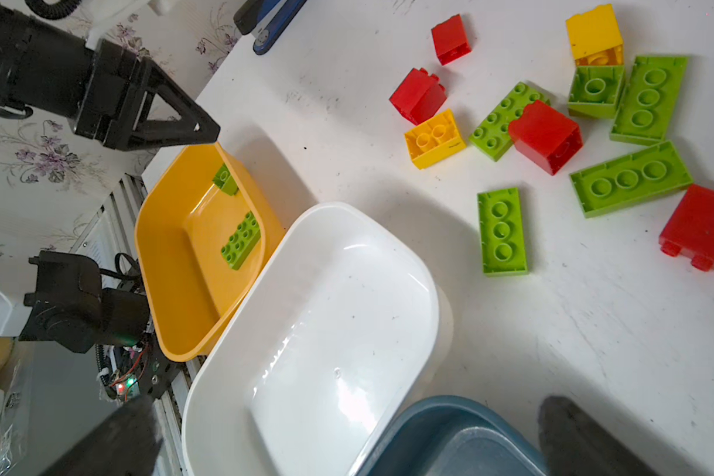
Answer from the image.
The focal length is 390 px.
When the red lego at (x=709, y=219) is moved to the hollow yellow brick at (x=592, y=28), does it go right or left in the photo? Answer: left
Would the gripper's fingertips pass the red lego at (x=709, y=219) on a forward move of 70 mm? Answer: no
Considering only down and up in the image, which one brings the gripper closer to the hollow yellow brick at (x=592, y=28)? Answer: up
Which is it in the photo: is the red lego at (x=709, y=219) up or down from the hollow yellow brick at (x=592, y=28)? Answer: down
